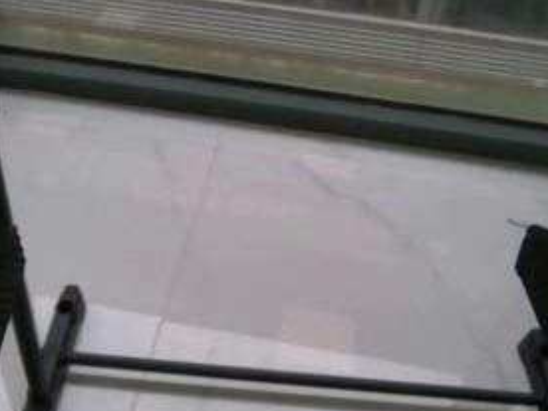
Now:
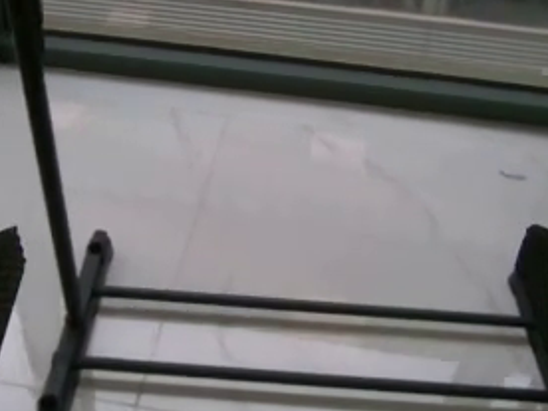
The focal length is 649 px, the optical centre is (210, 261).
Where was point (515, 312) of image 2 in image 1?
[526, 388]
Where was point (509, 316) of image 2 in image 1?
[520, 393]
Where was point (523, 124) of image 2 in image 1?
[532, 163]
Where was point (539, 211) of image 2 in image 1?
out of view
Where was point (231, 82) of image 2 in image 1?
[221, 111]
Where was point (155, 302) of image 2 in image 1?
[131, 370]
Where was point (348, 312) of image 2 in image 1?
[344, 386]
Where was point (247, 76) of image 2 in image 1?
[238, 105]
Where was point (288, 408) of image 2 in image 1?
out of view
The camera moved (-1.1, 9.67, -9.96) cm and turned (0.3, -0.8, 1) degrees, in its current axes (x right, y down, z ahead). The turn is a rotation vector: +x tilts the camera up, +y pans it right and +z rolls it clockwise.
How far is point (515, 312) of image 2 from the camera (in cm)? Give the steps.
Same point in image 1: (526, 388)
Lens distortion: small
Without the rotation = (526, 388) rotated by (-0.3, 0.8, -1) degrees = (540, 387)
Parallax in y = 387 − 312 = 75 px
Pixels from centre = 387 − 261 = 126 px
Depth = (focal length × move down − pixels from centre × move ahead) ÷ parallax = (649 × 9.67 − 126 × (-9.96)) ÷ 75 = (6275.83 − (-1254.96)) ÷ 75 = 7530.79 ÷ 75 = 100.4 cm
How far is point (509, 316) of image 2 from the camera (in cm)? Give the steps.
Same point in image 1: (520, 393)
Lens distortion: small
Without the rotation = (520, 393) rotated by (-0.3, 0.8, -1) degrees = (534, 392)
Parallax in y = 392 − 316 = 76 px
Pixels from centre = 392 − 261 = 131 px
Depth = (focal length × move down − pixels from centre × move ahead) ÷ parallax = (649 × 9.67 − 131 × (-9.96)) ÷ 76 = (6275.83 − (-1304.76)) ÷ 76 = 7580.59 ÷ 76 = 99.7 cm
